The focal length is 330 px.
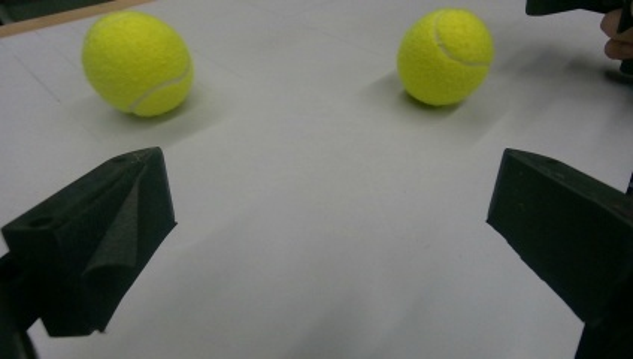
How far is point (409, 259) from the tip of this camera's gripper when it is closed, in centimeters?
8.2

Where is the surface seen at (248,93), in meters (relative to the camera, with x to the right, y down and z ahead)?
(-0.055, -0.070, 0.264)

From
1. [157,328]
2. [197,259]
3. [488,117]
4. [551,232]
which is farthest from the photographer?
[488,117]

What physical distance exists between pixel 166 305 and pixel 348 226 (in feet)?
0.312

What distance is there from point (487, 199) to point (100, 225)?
0.635ft

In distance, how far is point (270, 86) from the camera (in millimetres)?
273

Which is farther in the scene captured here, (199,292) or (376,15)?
(376,15)

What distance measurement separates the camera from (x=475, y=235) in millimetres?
174

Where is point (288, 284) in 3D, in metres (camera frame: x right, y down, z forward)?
(-0.013, 0.049, 0.152)

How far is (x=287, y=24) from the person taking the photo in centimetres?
36.4

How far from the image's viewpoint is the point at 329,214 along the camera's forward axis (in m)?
0.181

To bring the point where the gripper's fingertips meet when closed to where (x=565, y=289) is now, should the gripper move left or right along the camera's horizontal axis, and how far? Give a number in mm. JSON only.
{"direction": "right", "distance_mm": 49}

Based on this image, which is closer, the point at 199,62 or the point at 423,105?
the point at 423,105

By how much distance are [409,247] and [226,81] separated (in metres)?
0.204

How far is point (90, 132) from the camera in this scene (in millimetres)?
225

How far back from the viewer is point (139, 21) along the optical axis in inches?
7.98

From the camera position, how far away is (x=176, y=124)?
23.3 cm

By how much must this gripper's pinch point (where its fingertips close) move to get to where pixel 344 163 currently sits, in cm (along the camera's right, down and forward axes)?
(1.3, -0.6, 10.3)

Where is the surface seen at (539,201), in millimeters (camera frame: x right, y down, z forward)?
(51, 5, 74)

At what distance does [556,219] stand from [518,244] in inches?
0.51

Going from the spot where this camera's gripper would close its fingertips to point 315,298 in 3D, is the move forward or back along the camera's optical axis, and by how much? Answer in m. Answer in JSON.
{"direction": "forward", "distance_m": 0.040}

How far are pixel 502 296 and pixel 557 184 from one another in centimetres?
10.3

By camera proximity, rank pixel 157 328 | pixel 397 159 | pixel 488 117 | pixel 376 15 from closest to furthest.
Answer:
1. pixel 157 328
2. pixel 397 159
3. pixel 488 117
4. pixel 376 15

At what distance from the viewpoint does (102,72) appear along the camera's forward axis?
0.652 ft

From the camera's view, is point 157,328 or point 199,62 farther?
point 199,62

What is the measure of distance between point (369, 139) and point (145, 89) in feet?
0.495

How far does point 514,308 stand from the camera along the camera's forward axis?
0.146m
